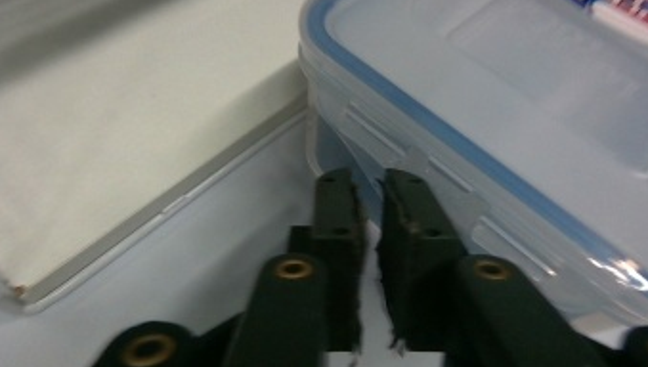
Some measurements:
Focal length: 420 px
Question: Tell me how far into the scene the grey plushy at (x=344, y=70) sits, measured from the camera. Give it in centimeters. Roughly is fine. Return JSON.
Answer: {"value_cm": null}

